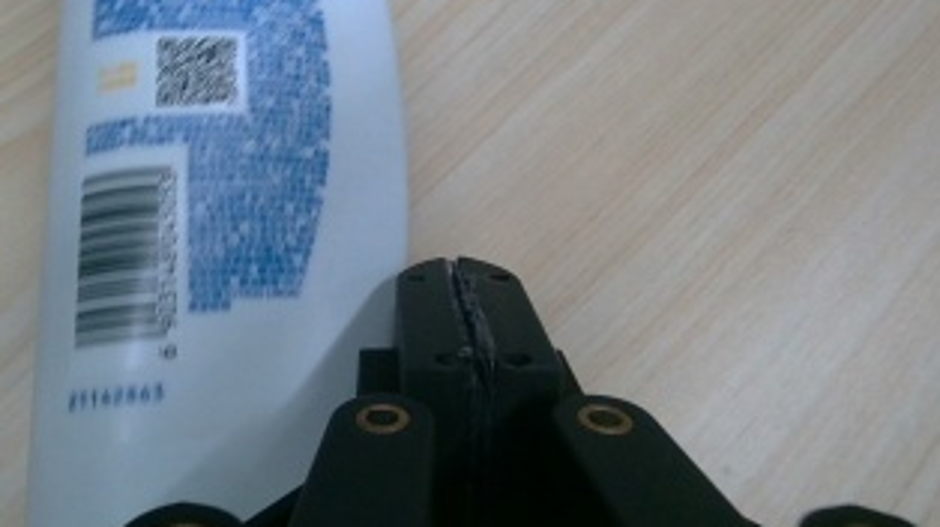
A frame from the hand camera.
> Across, is the barcode bigger than 3cm? (Y/N)
N
> depth from camera for the barcode
I need it in cm.
10cm
